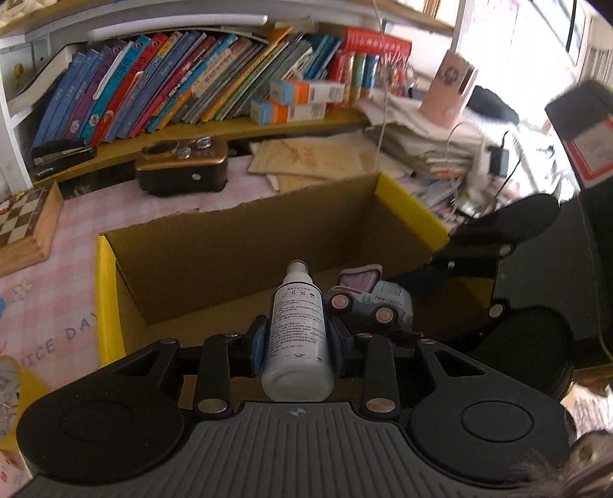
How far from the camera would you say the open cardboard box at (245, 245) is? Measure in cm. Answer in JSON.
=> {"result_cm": 22.7}
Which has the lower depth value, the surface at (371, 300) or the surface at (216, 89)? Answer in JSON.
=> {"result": "surface at (371, 300)"}
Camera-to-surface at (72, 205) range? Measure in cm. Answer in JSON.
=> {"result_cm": 35.5}
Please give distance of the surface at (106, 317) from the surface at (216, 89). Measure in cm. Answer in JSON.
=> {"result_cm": 48.0}
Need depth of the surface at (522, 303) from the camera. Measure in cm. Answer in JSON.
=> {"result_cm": 9.2}
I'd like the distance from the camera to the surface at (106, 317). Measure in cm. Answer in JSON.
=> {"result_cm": 12.2}
